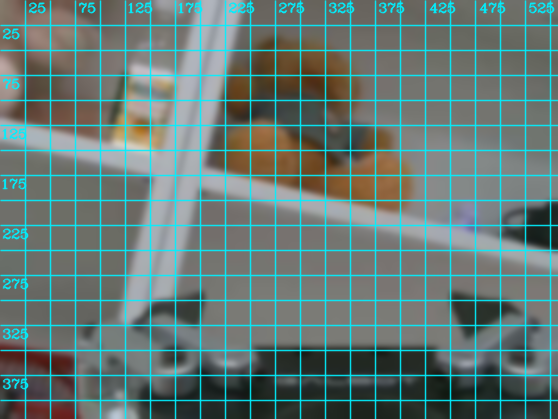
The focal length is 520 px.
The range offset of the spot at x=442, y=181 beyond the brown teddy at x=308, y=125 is 17.3 centimetres.
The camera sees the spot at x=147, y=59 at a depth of 52.0 centimetres.
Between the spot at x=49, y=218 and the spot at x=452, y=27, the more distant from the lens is the spot at x=452, y=27.
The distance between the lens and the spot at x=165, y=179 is 43.2 centimetres.
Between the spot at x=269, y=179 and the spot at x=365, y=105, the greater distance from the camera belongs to the spot at x=365, y=105.
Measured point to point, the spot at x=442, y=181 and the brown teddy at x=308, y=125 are 27.4 centimetres apart.
